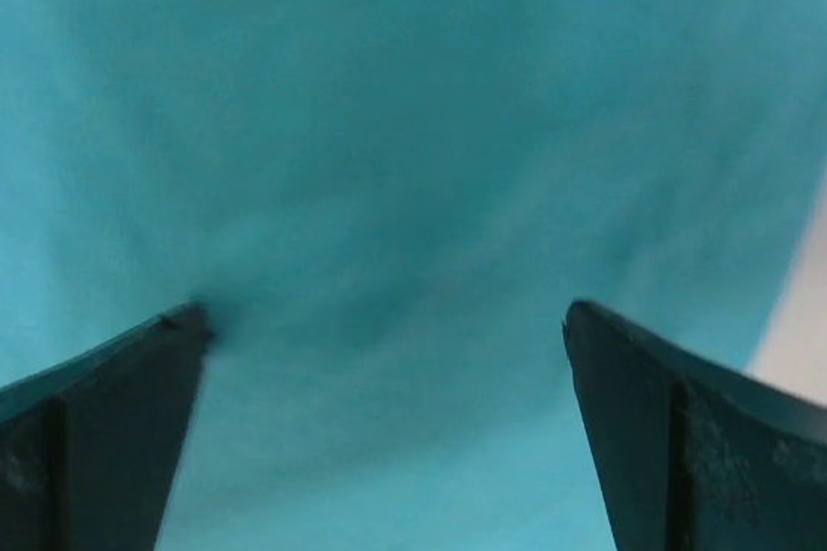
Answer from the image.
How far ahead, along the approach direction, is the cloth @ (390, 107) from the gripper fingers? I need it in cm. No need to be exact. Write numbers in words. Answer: two centimetres
